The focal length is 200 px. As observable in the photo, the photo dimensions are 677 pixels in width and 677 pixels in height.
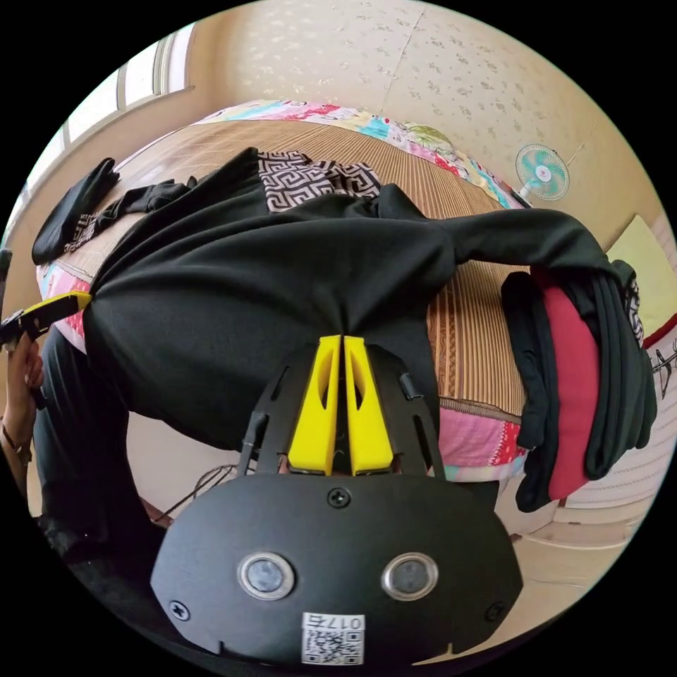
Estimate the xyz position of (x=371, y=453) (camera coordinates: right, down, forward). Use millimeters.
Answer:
(11, 37, 62)

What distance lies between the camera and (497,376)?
0.25 metres

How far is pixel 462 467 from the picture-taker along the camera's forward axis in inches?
8.95

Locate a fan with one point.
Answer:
(541, 171)

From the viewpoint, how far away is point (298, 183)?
27.0 cm

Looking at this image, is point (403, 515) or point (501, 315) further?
point (501, 315)

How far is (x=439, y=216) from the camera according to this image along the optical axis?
1.277 feet

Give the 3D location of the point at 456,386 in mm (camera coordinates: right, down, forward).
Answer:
(153, 51, 229)

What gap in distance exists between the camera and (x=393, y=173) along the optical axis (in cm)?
43.3

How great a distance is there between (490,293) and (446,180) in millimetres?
582

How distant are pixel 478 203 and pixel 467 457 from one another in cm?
83.7

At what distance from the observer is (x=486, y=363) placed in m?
0.25

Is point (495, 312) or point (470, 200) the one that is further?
point (470, 200)

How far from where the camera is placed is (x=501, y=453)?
22.4cm

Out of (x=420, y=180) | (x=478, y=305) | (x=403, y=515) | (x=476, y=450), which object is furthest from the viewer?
(x=420, y=180)

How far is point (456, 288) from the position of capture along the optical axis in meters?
0.30

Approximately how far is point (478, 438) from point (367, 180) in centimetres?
50.7

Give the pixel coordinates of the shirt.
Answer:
[282, 275]

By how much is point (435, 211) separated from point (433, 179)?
0.28m
